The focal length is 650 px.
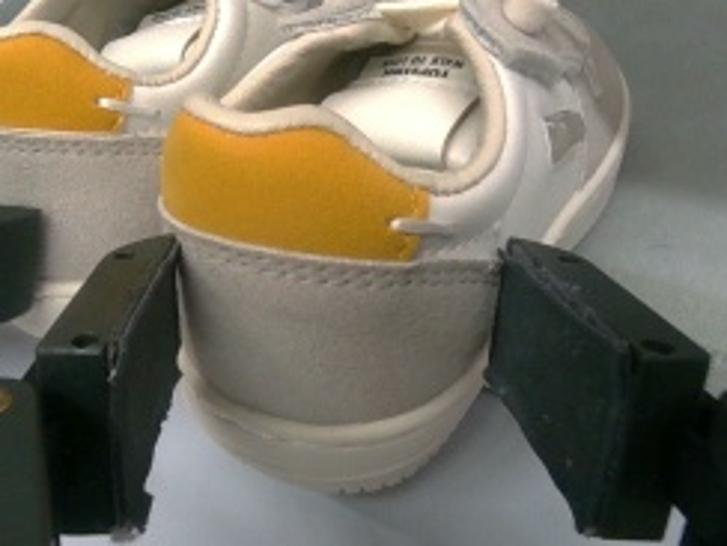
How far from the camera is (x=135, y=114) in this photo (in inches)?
4.51

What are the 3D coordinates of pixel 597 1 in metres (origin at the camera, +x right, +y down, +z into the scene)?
(0.082, -0.097, 0.242)

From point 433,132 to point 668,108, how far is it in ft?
0.431

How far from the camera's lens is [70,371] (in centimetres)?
6.3

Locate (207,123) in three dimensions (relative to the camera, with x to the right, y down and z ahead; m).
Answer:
(-0.021, -0.020, 0.083)

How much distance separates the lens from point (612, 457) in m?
0.076

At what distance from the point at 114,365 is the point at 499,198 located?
0.054 metres

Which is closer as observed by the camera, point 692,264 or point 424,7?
point 424,7

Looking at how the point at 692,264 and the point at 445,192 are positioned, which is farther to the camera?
the point at 692,264

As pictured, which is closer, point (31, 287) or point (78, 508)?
point (78, 508)

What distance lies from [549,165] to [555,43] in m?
0.019

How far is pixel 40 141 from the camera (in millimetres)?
112

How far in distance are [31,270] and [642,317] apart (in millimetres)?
103

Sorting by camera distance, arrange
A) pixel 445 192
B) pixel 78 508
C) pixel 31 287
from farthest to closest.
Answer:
pixel 31 287, pixel 445 192, pixel 78 508

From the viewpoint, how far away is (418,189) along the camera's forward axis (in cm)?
8.4

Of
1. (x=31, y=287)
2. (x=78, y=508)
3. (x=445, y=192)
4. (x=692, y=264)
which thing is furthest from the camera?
(x=692, y=264)

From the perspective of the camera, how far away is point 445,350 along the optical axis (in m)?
0.098

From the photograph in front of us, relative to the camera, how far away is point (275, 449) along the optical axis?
0.324ft

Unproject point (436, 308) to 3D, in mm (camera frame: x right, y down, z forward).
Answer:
(10, 5, 93)

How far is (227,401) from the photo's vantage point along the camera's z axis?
9.9 cm

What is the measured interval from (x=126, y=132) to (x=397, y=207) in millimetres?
60

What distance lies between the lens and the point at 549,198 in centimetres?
11.5

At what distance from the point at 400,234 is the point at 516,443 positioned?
0.075 meters
